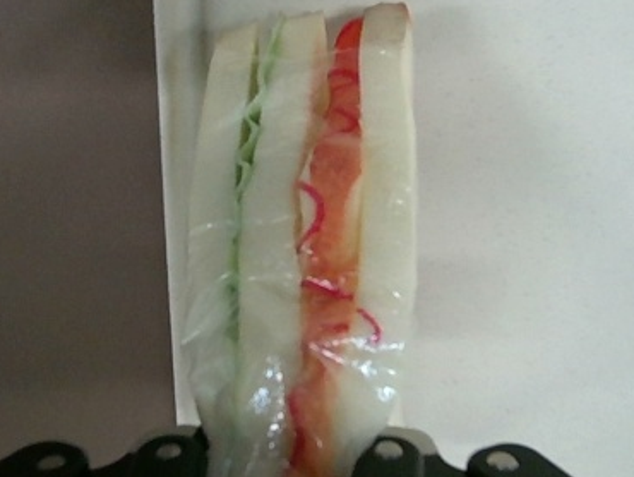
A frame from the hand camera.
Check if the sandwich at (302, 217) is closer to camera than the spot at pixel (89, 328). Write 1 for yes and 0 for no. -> 1
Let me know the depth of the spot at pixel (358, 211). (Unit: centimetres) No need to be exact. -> 13
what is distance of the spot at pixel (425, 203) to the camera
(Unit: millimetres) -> 209
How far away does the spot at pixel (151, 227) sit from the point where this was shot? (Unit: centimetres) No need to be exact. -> 22
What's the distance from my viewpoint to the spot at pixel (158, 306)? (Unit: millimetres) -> 237
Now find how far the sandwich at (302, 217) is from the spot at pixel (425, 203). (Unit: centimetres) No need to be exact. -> 9
